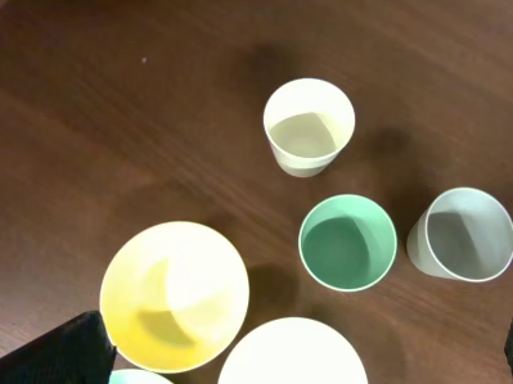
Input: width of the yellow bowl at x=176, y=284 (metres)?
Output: Approx. 0.120 metres.
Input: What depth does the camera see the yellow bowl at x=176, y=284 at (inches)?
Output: Approx. 15.2 inches.
